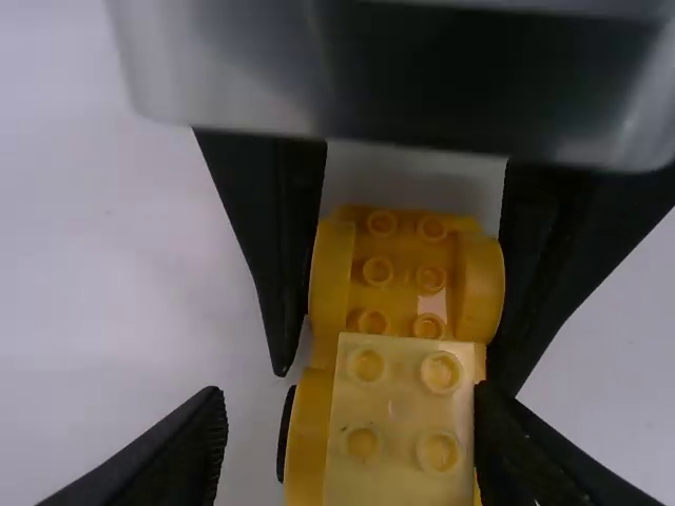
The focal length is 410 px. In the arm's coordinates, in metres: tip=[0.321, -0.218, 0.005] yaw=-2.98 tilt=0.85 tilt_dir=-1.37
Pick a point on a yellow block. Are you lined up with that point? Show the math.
Yellow block: at (402, 410)
Spot straight below the gripper: (348, 406)
Offset right in the image: about 0.013 m
Offset up in the image: about -0.001 m
Image right, in the arm's axes = (cos(yaw), sin(yaw)) = (cos(-2.98), sin(-2.98)) = (-0.987, -0.161)
Image up, in the arm's axes = (-sin(yaw), cos(yaw)) = (0.161, -0.987)
Move = offset right * image right + offset up * image up = 0.013 * (-0.987, -0.161) + (-0.001) * (0.161, -0.987) = (-0.013, -0.001) m
Goal = tip + move = (0.321, -0.218) + (-0.013, -0.001) = (0.308, -0.219) m
Distance to move = sqrt((-0.013)^2 + (-0.001)^2) = 0.013 m
Lined up (within 0.02 m)? 0.013 < 0.02, so yes
